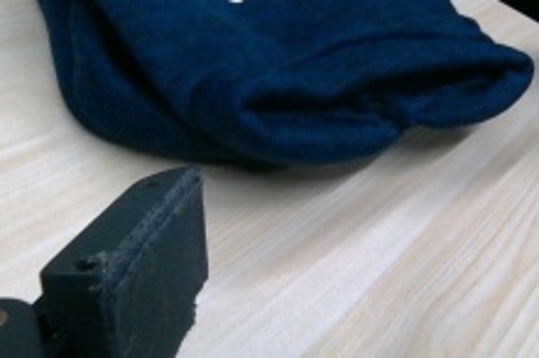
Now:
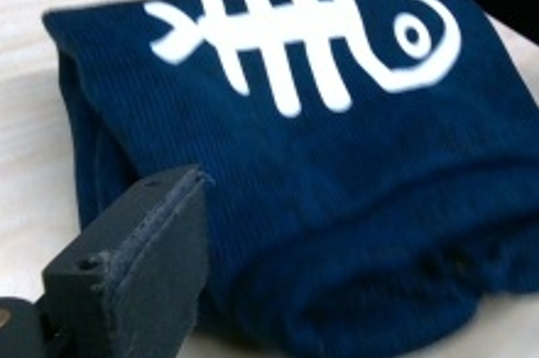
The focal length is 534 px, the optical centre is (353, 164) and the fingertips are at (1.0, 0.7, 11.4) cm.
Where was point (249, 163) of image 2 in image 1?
[203, 16]
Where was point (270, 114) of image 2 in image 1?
out of view
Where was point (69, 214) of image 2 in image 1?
[49, 81]
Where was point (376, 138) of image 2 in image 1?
[310, 15]
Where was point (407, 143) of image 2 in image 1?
[337, 17]
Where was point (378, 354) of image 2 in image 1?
[314, 150]
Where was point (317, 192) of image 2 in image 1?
[261, 47]
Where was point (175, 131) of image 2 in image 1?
out of view
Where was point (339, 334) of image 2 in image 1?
[279, 125]
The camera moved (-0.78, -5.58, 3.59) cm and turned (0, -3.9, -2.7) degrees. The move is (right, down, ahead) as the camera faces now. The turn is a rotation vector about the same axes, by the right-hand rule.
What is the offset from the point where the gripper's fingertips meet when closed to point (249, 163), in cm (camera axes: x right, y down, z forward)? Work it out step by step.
Same point in image 1: (203, 16)
Lens distortion: small
With the camera's turn undone = (203, 16) rotated by (0, 3.9, 2.7) degrees = (248, 12)
Parallax in y = 12 - 163 = -151 px
Pixels from centre = 12 - 164 = -152 px
Depth = (focal length * move down - pixels from centre * move ahead) / parallax = (534 * (-5.58) - (-152) * 3.59) / (-151) = (-2979.72 - (-545.68)) / (-151) = -2434.04 / (-151) = 16.1 cm
Right of the camera = (x - centre x) * depth / focal length = (249 - 353) * 16.1 / 534 = -3.1 cm
Down from the camera = (y - centre y) * depth / focal length = (163 - 164) * 16.1 / 534 = 0.0 cm
From the fingertips = (right, down, depth) - fingertips = (-3.1, 0.0, 16.1) - (1.0, 0.7, 11.4) = (-4.1, -0.7, 4.7) cm
Between the fingers? no
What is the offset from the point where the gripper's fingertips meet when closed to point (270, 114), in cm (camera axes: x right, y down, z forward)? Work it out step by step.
Same point in image 1: out of view, so can't triangulate
Depth by eye ≈ 20.1 cm
Right of the camera = (x - centre x) * depth / focal length = (270 - 353) * 20.1 / 534 = -3.1 cm
Down from the camera = (y - centre y) * depth / focal length = (114 - 164) * 20.1 / 534 = -1.9 cm
From the fingertips = (right, down, depth) - fingertips = (-3.1, -1.9, 20.1) - (1.0, 0.7, 11.4) = (-4.1, -2.6, 8.7) cm
Between the fingers? no
